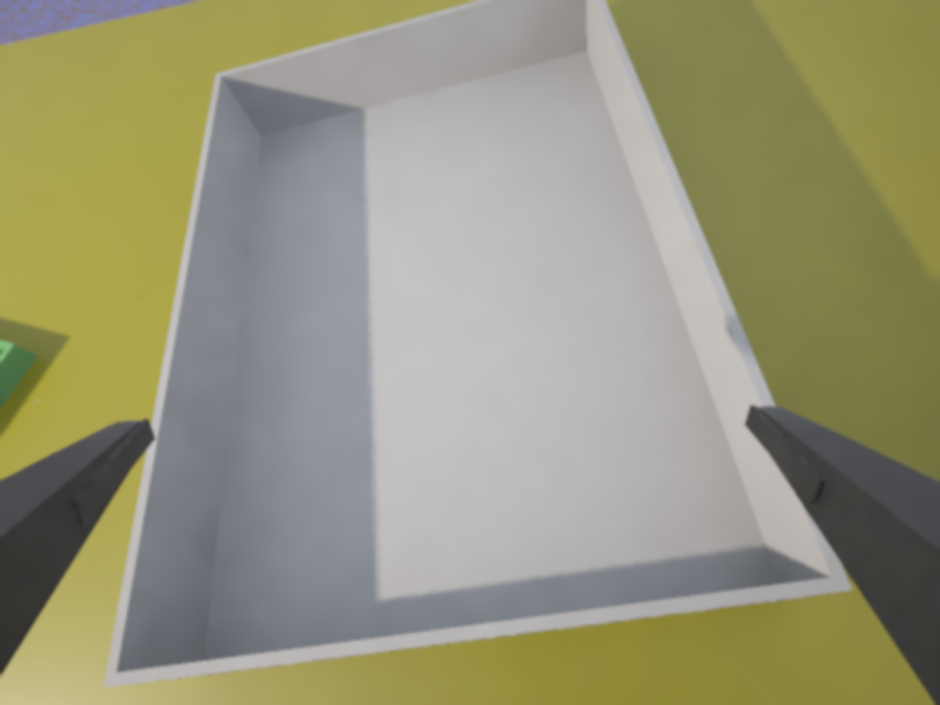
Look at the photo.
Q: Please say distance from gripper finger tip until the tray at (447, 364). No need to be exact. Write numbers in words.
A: ten centimetres
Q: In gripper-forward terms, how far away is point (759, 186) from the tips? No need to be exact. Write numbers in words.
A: thirteen centimetres
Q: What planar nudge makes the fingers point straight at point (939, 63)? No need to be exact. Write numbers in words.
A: right by twenty centimetres / up by six centimetres
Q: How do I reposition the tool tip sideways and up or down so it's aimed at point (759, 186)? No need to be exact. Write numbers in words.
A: right by twelve centimetres / up by two centimetres
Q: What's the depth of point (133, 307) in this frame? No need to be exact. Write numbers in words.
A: twenty-five centimetres
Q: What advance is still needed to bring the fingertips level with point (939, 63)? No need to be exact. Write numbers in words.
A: sixteen centimetres
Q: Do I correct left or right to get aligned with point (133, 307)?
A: left
